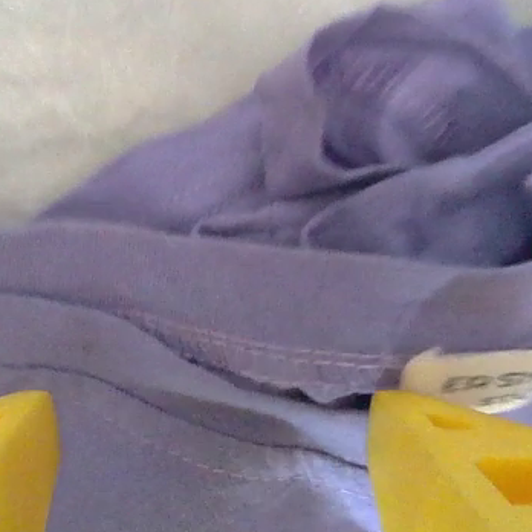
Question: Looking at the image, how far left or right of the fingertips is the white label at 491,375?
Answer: Right 4.2 cm.

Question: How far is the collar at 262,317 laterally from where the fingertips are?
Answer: Right 0.8 cm.

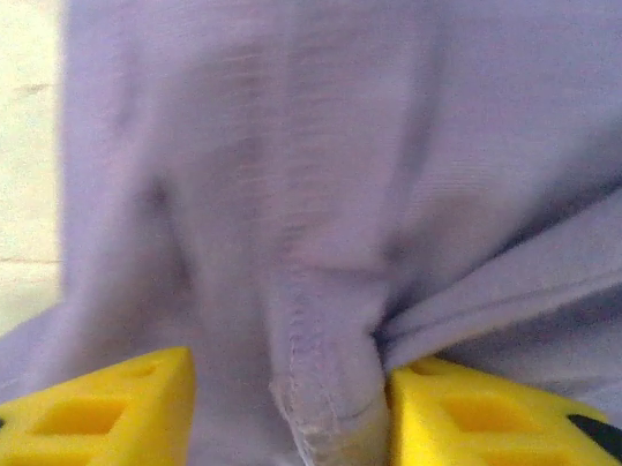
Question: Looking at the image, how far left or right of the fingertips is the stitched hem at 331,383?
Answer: Right 0.8 cm.

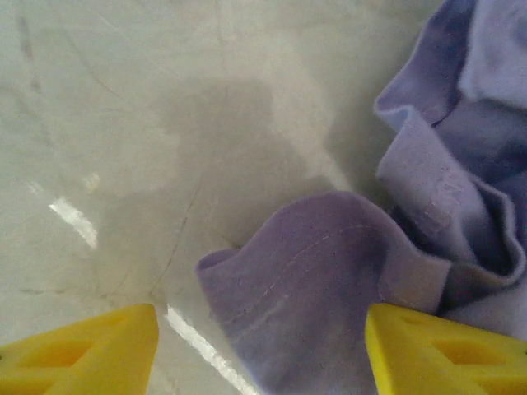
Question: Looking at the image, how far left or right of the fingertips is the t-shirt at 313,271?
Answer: Right 1.5 cm.

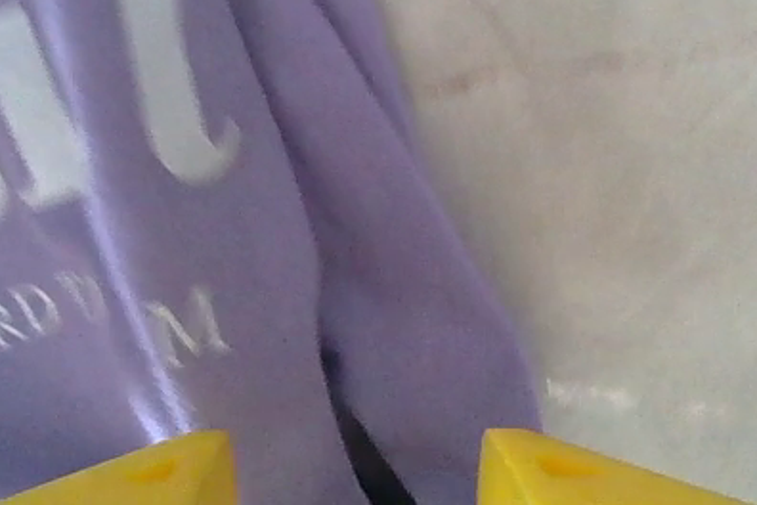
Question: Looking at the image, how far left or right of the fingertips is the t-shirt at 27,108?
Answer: Left 5.6 cm.

